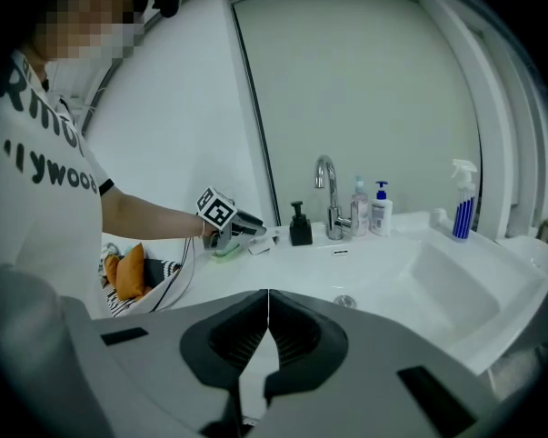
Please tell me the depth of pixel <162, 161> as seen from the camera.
About 574 millimetres
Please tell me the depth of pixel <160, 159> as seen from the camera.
About 574 millimetres
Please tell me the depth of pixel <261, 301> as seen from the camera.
About 91 millimetres
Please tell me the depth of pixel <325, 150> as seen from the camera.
About 574 millimetres
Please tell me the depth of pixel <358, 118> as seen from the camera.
About 498 millimetres
